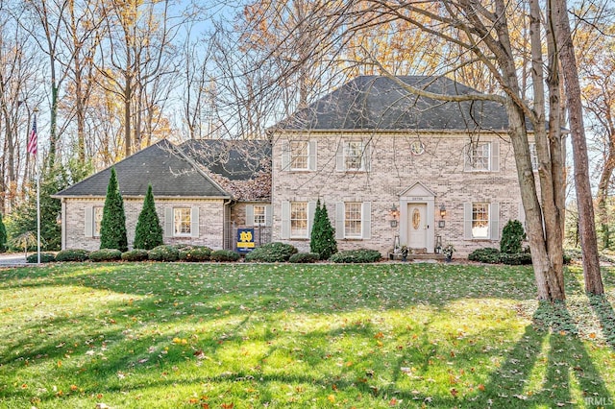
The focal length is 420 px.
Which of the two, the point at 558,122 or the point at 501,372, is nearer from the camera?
the point at 501,372

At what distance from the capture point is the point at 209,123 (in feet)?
23.1

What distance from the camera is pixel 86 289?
975 centimetres

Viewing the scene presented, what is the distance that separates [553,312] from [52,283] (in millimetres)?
11262

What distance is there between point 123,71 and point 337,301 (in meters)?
22.4

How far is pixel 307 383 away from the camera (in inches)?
172

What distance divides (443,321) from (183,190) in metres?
14.1

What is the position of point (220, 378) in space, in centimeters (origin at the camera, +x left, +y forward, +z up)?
(93, 445, -186)

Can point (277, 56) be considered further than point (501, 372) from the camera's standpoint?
Yes

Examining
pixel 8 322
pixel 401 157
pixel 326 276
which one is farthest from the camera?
pixel 401 157

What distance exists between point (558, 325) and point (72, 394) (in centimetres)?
670

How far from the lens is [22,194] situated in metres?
28.1

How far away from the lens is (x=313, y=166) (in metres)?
17.7

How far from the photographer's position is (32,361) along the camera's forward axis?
495 centimetres

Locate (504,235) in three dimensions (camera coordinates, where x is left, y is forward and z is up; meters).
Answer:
(-7.84, 16.69, -1.25)

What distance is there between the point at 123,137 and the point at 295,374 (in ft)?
107

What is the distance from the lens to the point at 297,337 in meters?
5.96

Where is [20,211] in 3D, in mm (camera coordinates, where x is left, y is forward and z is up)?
(14345, 20922, -360)

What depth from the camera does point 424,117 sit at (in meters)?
17.8

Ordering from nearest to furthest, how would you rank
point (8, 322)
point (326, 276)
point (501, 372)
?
1. point (501, 372)
2. point (8, 322)
3. point (326, 276)

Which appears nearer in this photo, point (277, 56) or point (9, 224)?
point (277, 56)

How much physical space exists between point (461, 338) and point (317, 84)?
441 cm

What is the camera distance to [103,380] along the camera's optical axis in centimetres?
440
